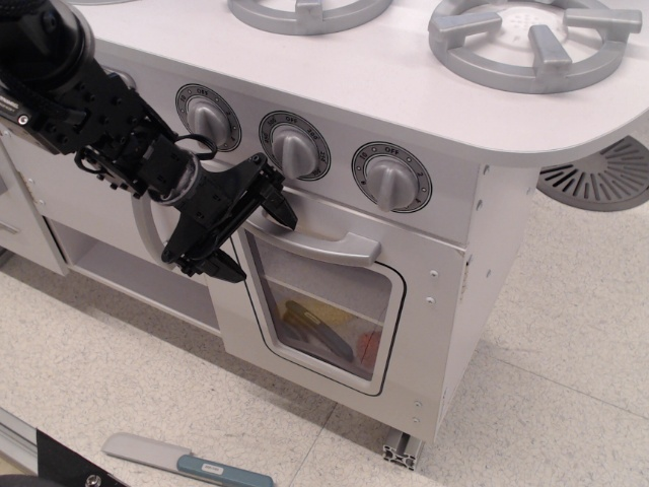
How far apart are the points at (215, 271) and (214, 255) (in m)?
0.013
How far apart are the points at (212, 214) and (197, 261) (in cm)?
4.0
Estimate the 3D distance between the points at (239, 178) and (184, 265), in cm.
7.6
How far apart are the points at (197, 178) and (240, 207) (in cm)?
6.3
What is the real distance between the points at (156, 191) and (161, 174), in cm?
2.2
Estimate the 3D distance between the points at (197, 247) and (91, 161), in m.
0.108
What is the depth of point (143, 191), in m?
0.388
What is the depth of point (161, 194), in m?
0.398
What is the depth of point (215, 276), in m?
0.456
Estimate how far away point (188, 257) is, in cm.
44.3
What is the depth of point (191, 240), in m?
0.433
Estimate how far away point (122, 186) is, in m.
0.398
